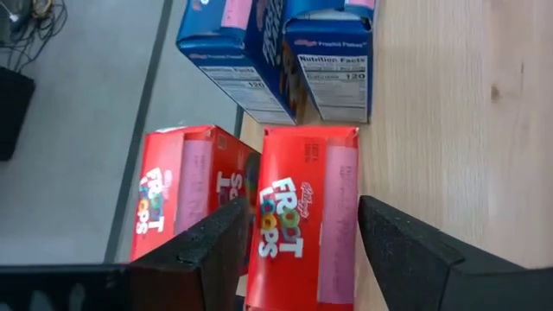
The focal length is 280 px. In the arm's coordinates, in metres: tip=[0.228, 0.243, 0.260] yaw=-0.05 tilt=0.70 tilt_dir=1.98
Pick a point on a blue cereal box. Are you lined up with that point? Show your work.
Blue cereal box: pixel (329, 24)
Where the gripper would land, going straight down: (308, 208)
Gap right in the image ≈ 0.015 m
Gap up in the image ≈ 0.078 m
Image right, in the arm's axes = (cos(yaw), sin(yaw)) = (cos(-0.05), sin(-0.05)) = (0.999, -0.050)
Image up, in the arm's axes = (-sin(yaw), cos(yaw)) = (0.050, 0.999)
Move = gap right × image right + gap up × image up = 0.015 × (0.999, -0.050) + 0.078 × (0.050, 0.999) = (0.019, 0.077) m
Goal = tip + move = (0.228, 0.243) + (0.019, 0.077) = (0.247, 0.320) m
Length of the move = √(0.019² + 0.077²) = 0.079 m
Lined up (within 0.02 m)? 0.079 ≥ 0.02, so no
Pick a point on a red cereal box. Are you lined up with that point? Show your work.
Red cereal box: pixel (302, 258)
Where the gripper would land, going straight down: (308, 208)
Gap right in the image ≈ -0.003 m
Gap up in the image ≈ -0.020 m
Image right, in the arm's axes = (cos(yaw), sin(yaw)) = (cos(-0.05), sin(-0.05)) = (0.999, -0.050)
Image up, in the arm's axes = (-sin(yaw), cos(yaw)) = (0.050, 0.999)
Move = gap right × image right + gap up × image up = -0.003 × (0.999, -0.050) + (-0.020) × (0.050, 0.999) = (-0.004, -0.020) m
Goal = tip + move = (0.228, 0.243) + (-0.004, -0.020) = (0.224, 0.223) m
Length of the move = √((-0.004)² + (-0.020)²) = 0.02040 m
Lined up (within 0.02 m)? 0.02040 ≥ 0.02, so no
